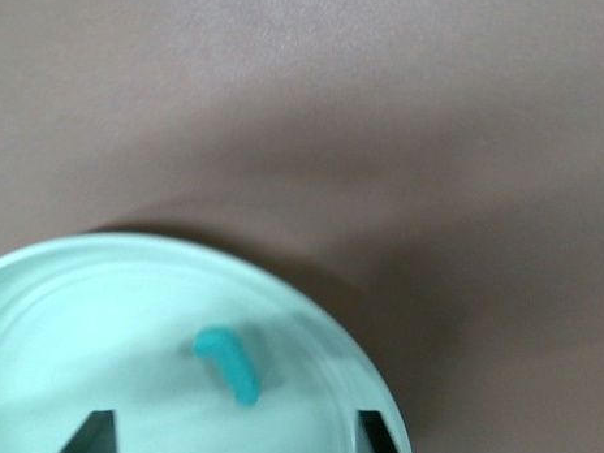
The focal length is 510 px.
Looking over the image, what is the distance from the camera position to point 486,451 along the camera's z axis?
0.202m

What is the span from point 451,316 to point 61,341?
14.9cm

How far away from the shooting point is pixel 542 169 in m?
0.173

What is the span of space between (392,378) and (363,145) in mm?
89

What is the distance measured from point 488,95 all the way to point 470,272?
0.199ft

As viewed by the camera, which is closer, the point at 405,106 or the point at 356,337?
the point at 405,106

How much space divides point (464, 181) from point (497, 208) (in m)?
0.015

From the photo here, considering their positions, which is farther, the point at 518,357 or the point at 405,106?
the point at 518,357

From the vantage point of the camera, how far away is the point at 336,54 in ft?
0.543

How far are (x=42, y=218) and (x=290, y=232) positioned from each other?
0.093 m

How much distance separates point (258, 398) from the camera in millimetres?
193

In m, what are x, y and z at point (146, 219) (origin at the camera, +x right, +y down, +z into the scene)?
(-0.057, -0.003, 0.181)

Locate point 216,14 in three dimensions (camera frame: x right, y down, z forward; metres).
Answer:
(-0.028, -0.069, 0.163)

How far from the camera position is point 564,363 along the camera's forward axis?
7.53 inches

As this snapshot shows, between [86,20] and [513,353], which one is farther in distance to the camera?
[513,353]

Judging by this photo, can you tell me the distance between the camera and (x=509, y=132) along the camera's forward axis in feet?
0.559

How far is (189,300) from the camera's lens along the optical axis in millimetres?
182

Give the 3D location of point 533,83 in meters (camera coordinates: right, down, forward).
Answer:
(0.073, -0.045, 0.166)

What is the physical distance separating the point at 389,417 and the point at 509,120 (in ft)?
0.346

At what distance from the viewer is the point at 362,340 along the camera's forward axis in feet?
0.626

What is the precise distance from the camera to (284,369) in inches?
7.44
